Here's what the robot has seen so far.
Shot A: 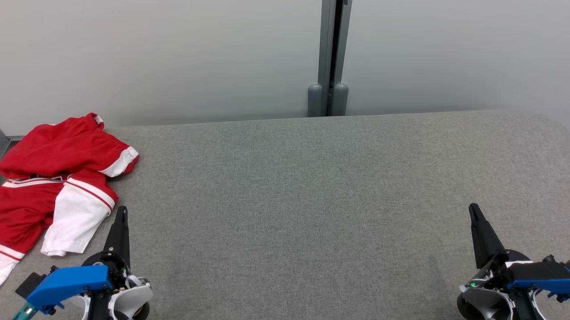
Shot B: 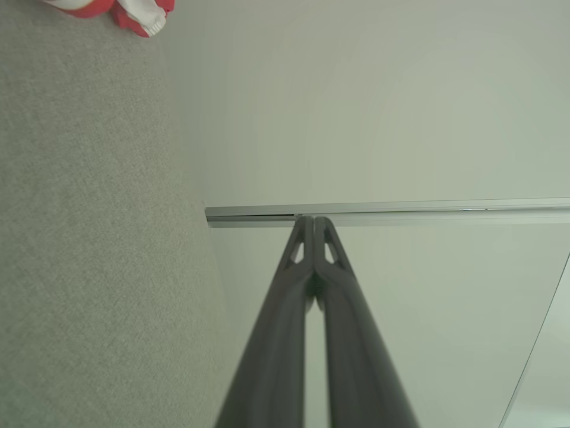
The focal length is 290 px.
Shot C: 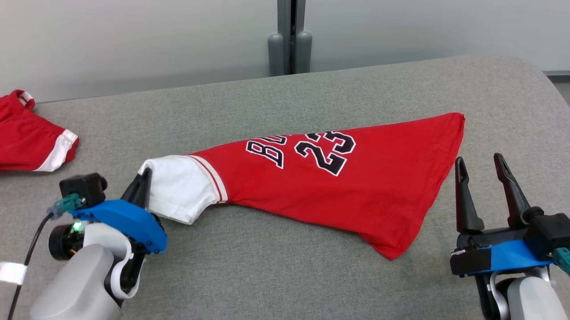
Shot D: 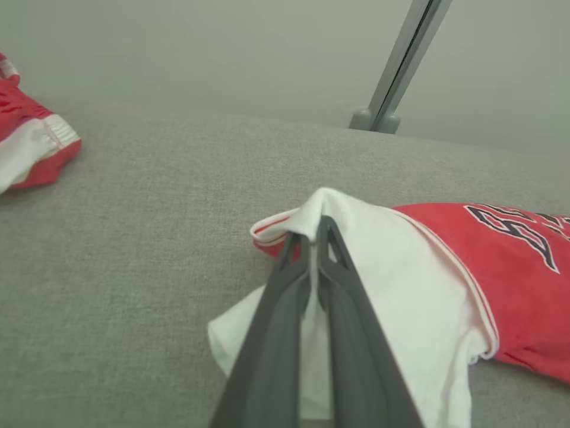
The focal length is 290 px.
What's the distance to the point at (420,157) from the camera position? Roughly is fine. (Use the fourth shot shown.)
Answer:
31 centimetres.
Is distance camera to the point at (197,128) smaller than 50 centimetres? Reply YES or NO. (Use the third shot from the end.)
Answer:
NO.
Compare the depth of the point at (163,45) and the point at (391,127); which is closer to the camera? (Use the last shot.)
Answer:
The point at (163,45).
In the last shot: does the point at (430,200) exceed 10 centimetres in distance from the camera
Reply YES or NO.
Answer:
YES.
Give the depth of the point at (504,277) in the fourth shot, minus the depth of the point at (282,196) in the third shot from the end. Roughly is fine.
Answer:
-57 centimetres.
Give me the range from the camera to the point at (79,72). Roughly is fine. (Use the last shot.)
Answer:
53 centimetres.
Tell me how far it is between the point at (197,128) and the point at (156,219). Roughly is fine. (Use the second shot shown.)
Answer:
44 centimetres.
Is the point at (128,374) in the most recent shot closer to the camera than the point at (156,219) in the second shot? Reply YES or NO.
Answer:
YES.
